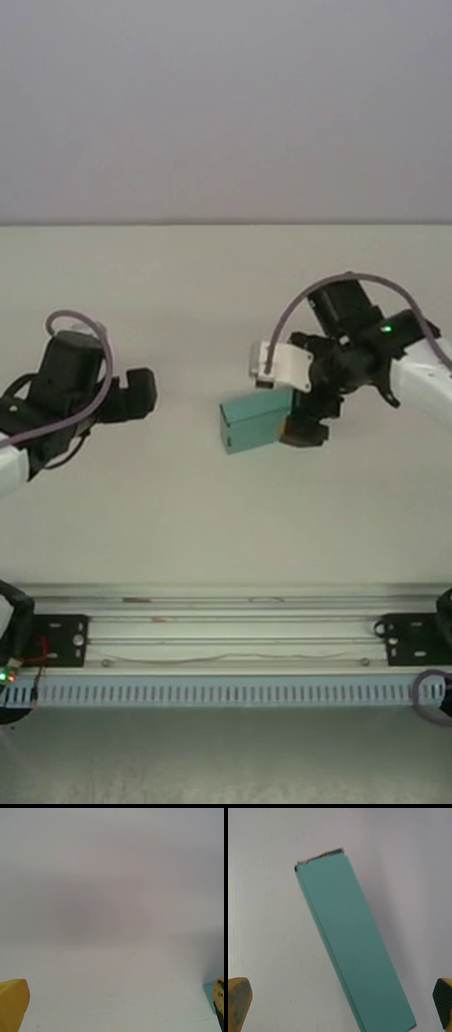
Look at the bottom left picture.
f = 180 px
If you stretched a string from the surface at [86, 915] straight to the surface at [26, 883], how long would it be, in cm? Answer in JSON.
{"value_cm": 9.2}
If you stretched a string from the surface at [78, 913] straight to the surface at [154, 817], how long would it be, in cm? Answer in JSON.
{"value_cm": 22.6}
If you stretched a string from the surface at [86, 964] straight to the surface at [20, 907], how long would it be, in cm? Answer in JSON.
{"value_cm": 11.3}
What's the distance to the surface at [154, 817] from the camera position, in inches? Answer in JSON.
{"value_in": 12.7}
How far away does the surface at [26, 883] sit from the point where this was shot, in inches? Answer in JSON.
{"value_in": 9.8}
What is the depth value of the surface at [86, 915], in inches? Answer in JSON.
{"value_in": 9.8}
